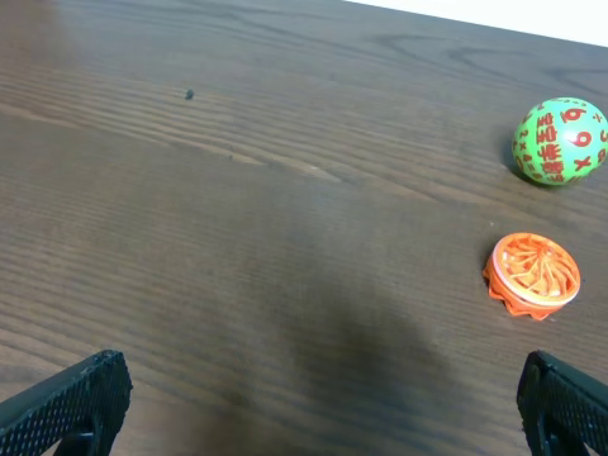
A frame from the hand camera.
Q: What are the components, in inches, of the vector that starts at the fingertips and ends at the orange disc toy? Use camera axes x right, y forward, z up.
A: (5.0, 5.8, 0.3)
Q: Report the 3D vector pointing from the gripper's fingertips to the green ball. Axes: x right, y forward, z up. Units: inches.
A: (6.9, 7.7, 3.7)
